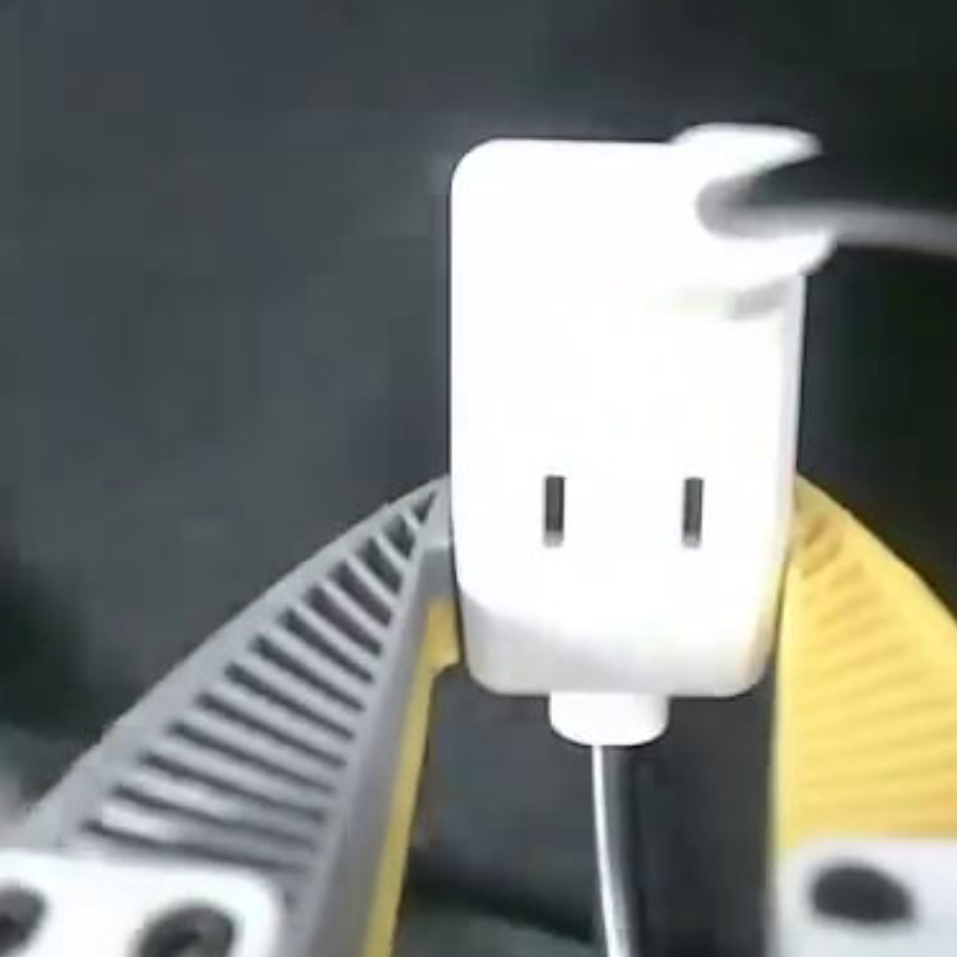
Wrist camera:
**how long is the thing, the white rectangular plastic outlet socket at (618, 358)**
5.4cm

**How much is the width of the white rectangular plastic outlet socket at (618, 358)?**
3.3cm

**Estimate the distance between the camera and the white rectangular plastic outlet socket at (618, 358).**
10.7cm

